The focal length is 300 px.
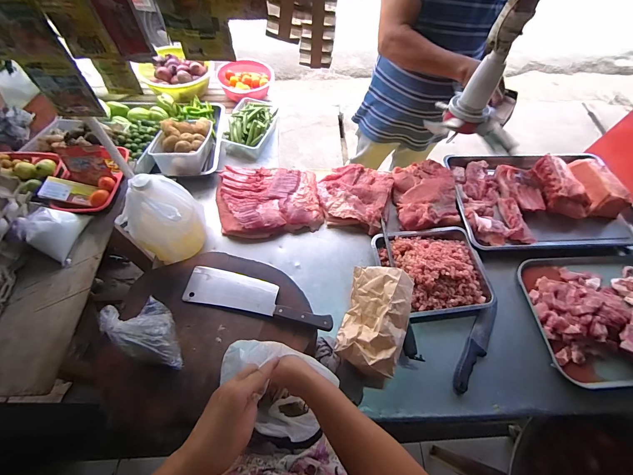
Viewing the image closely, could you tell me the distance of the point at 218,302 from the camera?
71.9 cm

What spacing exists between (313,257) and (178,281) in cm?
37.0

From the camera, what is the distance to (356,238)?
0.936 m

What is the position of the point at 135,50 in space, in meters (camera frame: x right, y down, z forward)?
(-0.297, -0.308, 0.493)

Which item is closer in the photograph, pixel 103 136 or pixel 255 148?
pixel 103 136

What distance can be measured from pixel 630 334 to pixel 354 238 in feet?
2.401

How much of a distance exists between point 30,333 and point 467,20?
133.8cm

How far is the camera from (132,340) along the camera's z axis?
1.930 feet

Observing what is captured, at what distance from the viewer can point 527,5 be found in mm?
467

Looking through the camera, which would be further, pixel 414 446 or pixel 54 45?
pixel 414 446

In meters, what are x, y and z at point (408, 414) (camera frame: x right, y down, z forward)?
(0.213, 0.411, 0.696)

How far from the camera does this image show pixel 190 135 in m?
0.972

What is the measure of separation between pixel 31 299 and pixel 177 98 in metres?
0.823

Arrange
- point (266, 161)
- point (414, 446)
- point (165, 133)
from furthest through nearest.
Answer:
point (414, 446) > point (266, 161) > point (165, 133)

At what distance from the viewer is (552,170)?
1.001 meters

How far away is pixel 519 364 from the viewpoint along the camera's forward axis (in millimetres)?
755

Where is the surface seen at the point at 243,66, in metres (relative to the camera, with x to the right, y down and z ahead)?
(-0.307, -0.721, 1.268)

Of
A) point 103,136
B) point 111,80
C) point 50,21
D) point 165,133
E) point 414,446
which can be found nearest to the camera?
point 50,21

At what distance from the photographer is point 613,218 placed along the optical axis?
0.970m

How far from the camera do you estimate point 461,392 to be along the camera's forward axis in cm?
71.7

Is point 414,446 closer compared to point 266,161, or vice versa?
point 266,161

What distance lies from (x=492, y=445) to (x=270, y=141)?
1448mm

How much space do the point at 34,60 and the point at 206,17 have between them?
1.029 feet
